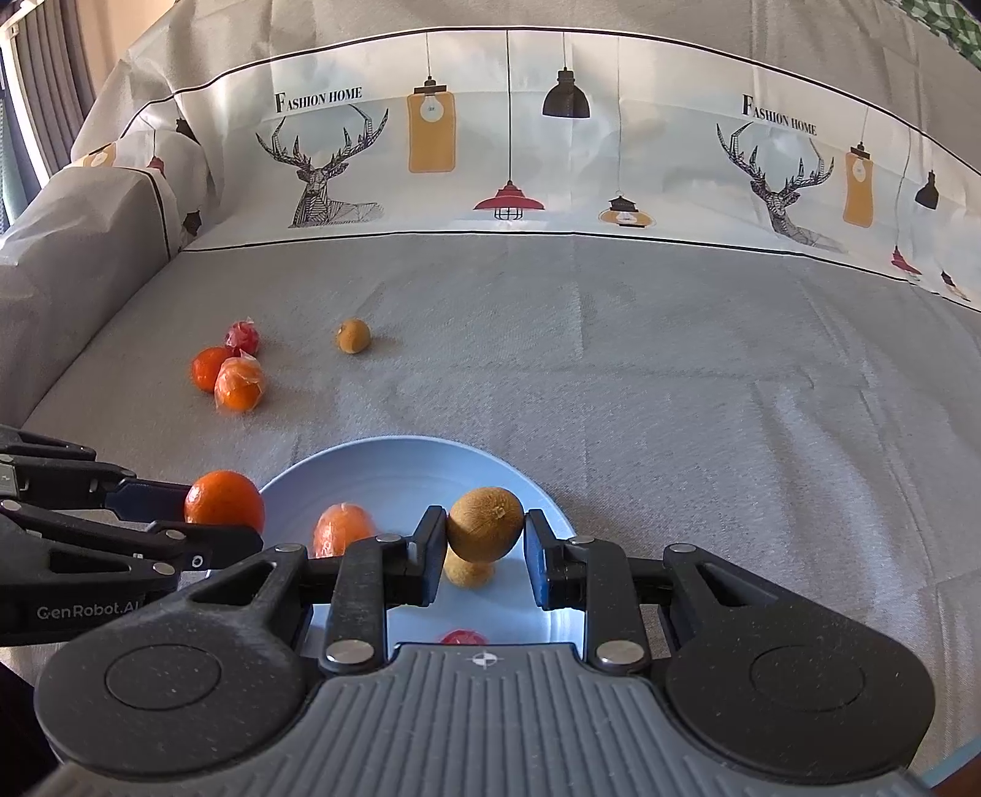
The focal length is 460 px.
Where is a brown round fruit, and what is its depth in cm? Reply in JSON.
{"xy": [485, 524], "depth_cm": 13.6}
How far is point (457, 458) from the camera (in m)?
0.258
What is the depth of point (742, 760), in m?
0.033
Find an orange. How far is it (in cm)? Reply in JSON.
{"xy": [222, 496], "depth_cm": 16.9}
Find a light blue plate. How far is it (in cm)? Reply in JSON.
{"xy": [393, 477], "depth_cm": 26.3}
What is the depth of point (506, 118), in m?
0.483
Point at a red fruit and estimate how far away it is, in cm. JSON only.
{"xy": [243, 336], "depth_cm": 34.5}
